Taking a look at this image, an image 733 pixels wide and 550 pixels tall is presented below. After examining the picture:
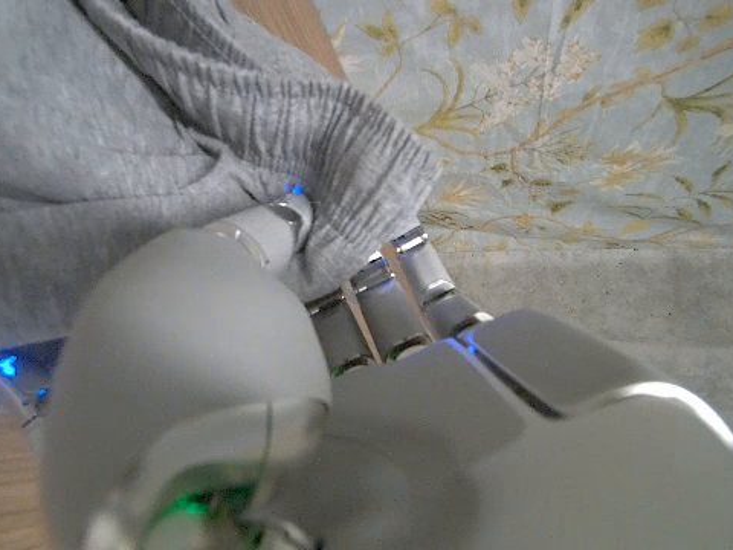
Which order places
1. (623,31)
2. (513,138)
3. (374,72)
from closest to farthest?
(623,31) → (374,72) → (513,138)

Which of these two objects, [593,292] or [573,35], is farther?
[593,292]

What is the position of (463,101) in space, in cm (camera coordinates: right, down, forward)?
(12.9, -21.9, 49.6)

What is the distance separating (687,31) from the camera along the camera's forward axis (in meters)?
0.39

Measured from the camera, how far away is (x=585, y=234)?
764 millimetres

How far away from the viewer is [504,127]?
20.83 inches

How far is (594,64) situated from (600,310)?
0.54 metres

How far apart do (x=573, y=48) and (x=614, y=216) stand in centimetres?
37.7

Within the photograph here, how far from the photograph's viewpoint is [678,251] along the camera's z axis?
0.77m

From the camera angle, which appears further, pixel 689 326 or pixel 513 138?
pixel 689 326

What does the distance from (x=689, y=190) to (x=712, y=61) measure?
245mm

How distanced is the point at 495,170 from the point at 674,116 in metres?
0.21

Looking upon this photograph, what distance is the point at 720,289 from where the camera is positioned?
75.7 centimetres

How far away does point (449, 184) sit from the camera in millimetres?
668

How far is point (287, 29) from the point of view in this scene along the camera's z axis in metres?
0.35

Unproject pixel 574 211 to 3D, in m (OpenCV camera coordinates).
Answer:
(0.382, -0.108, 0.694)

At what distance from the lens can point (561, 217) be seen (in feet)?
2.36
